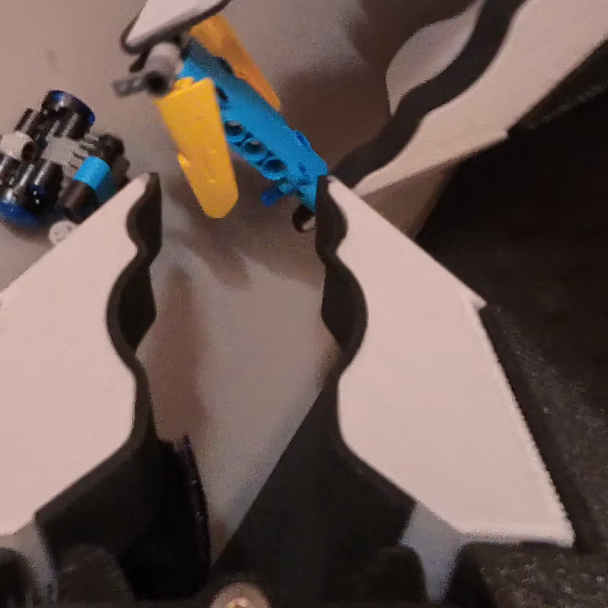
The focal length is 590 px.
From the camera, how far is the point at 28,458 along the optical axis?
0.227 ft

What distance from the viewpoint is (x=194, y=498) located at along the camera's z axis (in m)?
0.173

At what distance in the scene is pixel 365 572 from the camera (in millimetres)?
170

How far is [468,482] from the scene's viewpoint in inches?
2.84

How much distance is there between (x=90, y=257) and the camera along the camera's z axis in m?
0.100

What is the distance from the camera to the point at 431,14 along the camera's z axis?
27.3 centimetres

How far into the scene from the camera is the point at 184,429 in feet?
0.582

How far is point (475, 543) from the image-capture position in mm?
68
